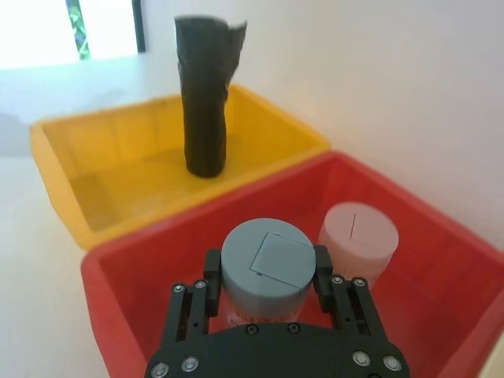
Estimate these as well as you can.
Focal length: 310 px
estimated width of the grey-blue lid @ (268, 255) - 46 mm.
